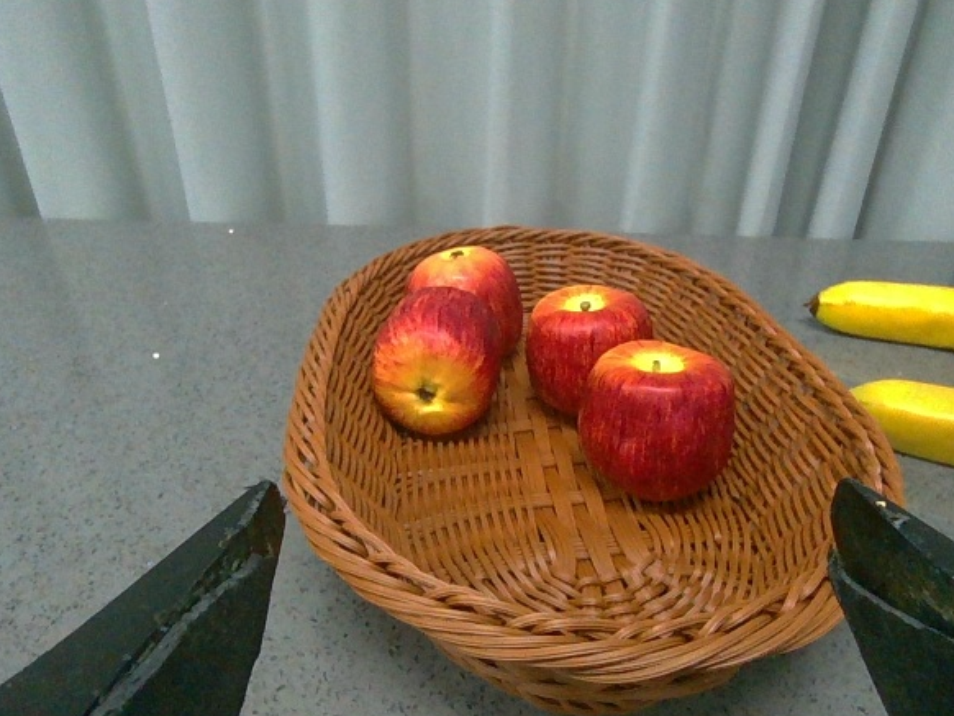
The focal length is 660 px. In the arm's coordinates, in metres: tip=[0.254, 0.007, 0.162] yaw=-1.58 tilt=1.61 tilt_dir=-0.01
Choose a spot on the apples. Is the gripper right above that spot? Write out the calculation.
Apples: at (656, 416)
Spot straight below the gripper: below the image
Offset right in the image ≈ 0.064 m
Offset up in the image ≈ 0.148 m
Image right, in the arm's axes = (cos(yaw), sin(yaw)) = (cos(-1.58), sin(-1.58)) = (-0.009, -1.000)
Image up, in the arm's axes = (-sin(yaw), cos(yaw)) = (1.000, -0.009)
Move = offset right * image right + offset up * image up = 0.064 * (-0.009, -1.000) + 0.148 * (1.000, -0.009) = (0.147, -0.065) m
Goal = tip + move = (0.254, 0.007) + (0.147, -0.065) = (0.401, -0.058) m
Length of the move = sqrt(0.147^2 + (-0.065)^2) = 0.161 m
Lined up (within 0.02 m)? 0.161 >= 0.02, so no
